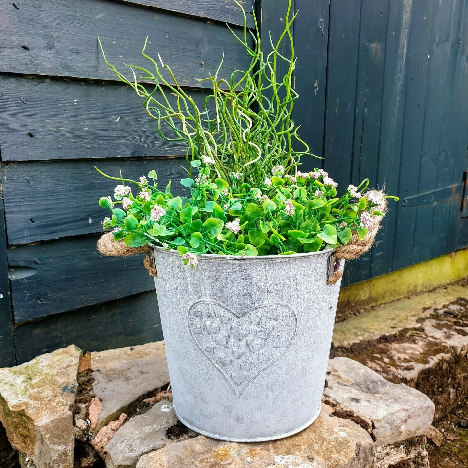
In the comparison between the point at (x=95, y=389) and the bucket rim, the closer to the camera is the bucket rim.
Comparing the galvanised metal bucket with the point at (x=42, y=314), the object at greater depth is the point at (x=42, y=314).
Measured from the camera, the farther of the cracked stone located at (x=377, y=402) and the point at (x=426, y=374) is the point at (x=426, y=374).
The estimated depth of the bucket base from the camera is 838 mm.
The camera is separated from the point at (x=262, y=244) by 803 mm.
